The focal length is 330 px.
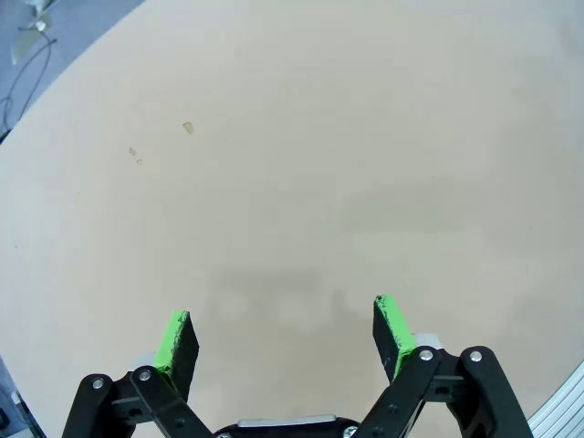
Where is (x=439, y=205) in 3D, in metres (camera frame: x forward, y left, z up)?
(0.244, -0.117, 0.014)

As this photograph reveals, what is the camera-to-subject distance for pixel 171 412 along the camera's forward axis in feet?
0.24

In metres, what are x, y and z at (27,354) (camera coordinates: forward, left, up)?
(0.270, 0.301, -0.151)

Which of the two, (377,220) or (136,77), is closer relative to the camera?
(377,220)

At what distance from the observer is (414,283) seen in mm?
240

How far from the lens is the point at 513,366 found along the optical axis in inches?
8.77

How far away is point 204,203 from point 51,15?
2346 mm

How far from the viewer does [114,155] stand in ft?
0.91

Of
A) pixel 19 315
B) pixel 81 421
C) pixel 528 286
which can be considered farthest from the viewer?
pixel 19 315

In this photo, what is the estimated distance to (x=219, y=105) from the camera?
27.0 centimetres

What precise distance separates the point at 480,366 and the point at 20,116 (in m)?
2.15

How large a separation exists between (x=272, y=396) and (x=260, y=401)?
1.2 cm

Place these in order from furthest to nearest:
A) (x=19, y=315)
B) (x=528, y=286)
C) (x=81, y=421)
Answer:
(x=19, y=315), (x=528, y=286), (x=81, y=421)

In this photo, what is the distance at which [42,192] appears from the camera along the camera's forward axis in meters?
0.28

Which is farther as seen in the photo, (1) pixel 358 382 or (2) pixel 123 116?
(2) pixel 123 116

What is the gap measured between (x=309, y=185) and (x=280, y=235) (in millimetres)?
45

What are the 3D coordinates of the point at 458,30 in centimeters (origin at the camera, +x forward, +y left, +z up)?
(25.5, -16.4, 18.8)

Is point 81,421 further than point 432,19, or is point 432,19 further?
point 432,19

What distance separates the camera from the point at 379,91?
0.844 feet

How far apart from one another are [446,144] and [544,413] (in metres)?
0.28

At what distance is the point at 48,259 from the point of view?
276 mm

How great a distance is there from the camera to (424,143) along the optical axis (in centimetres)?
24.9

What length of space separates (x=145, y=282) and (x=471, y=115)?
316 millimetres
